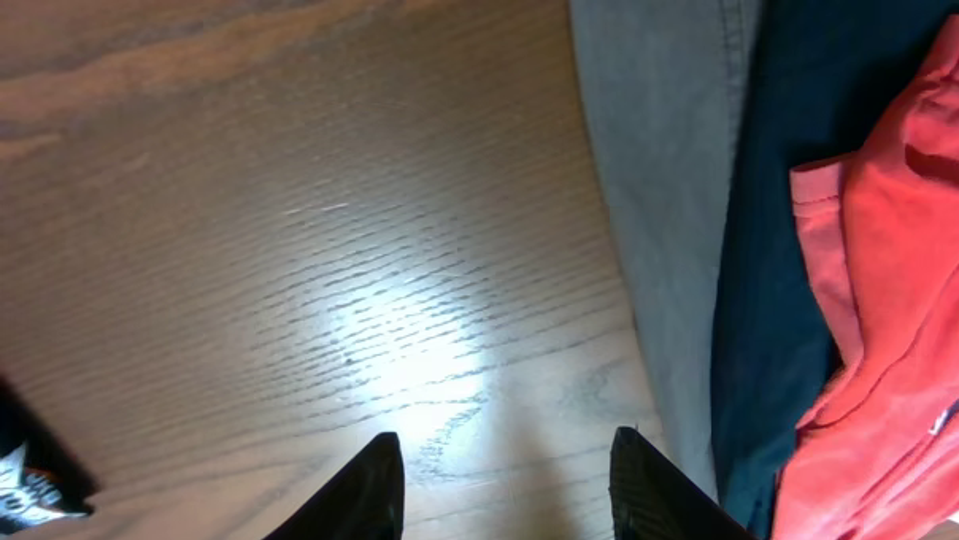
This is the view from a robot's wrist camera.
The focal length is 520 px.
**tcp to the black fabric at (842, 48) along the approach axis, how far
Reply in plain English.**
Along the gripper's pointing direction, the black fabric at (842, 48) lies ahead of the fingertips by 125 mm.

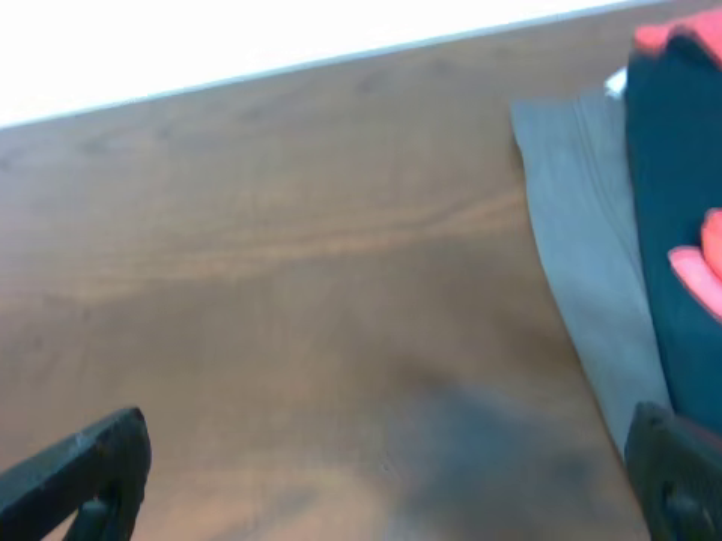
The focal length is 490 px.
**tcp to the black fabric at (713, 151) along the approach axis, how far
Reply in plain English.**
Along the gripper's pointing direction, the black fabric at (713, 151) lies ahead of the fingertips by 280 mm.

